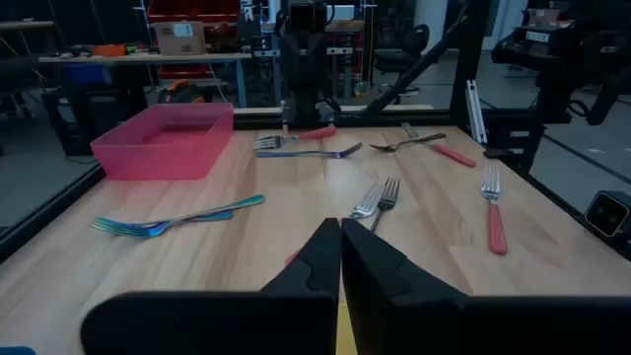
How far across, left or right, is the silver fork at (x=498, y=247) from the jaws? Reply in plain English.
20.4 cm right, approximately.
Please estimate how far the silver fork at (x=498, y=247) lies ahead of the gripper tips along its pointing axis. Reply in plain English.
Around 23.2 cm forward.
Per the end effector's camera, does it need to go up or down to point at the silver fork at (x=498, y=247)? Reply in plain English.
Direction: down.
